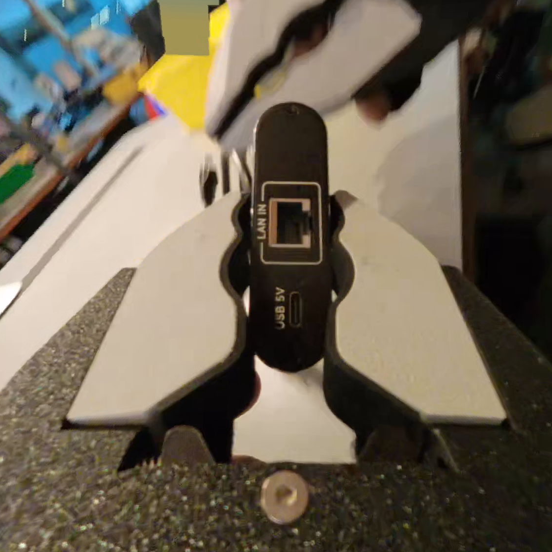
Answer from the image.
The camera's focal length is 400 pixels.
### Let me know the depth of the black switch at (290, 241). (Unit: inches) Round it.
4 in.

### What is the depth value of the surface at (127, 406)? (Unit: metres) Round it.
0.07 m.

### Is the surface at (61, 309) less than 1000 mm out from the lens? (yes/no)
Yes.

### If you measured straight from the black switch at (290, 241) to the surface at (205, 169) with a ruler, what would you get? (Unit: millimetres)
332 mm.

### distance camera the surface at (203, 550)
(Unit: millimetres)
50 mm.

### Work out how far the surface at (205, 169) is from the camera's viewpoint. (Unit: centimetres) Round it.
41 cm.

